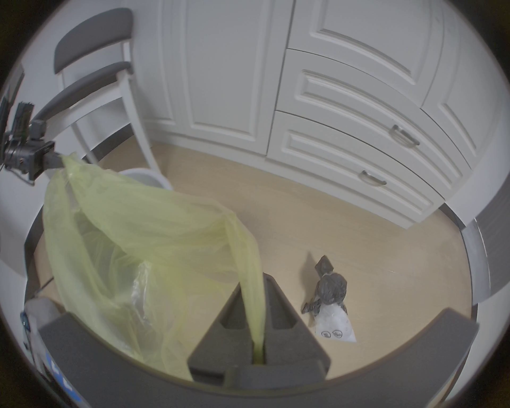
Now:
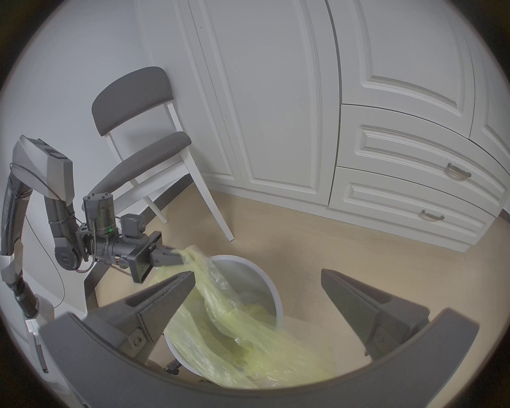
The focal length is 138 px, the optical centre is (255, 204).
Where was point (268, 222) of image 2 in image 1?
[204, 170]
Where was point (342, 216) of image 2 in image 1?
[280, 169]
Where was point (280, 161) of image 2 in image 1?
[221, 103]
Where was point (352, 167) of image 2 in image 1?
[292, 112]
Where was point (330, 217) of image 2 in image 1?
[268, 170]
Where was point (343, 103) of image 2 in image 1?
[288, 47]
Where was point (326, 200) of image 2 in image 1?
[265, 149]
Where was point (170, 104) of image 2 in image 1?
[126, 43]
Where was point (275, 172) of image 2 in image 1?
[215, 115]
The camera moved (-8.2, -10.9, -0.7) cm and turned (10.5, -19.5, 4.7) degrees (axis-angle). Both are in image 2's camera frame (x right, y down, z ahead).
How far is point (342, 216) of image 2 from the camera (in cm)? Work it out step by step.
Match in image 1: (280, 169)
Lens distortion: too large to triangulate
Estimated depth ≈ 50.9 cm
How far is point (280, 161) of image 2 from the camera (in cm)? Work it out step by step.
Match in image 1: (221, 103)
Lens distortion: too large to triangulate
Estimated depth ≈ 48.7 cm
